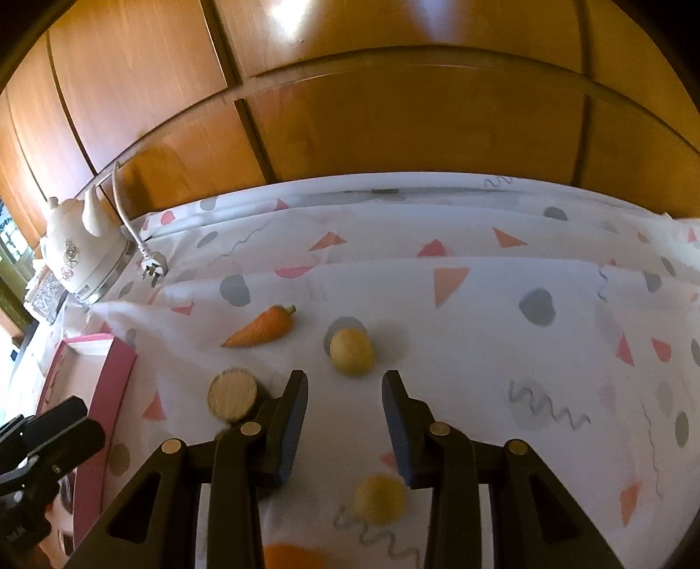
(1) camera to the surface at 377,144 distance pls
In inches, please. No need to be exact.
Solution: Its depth is about 10 inches.
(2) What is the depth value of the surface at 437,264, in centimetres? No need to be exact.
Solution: Roughly 16 centimetres.
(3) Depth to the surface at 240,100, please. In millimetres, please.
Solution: Looks like 219 millimetres.
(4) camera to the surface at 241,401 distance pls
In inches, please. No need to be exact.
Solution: That's 5 inches.
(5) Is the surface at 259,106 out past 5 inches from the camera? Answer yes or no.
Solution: Yes.
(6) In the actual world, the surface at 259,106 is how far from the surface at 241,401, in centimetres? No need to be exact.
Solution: 29 centimetres or so.
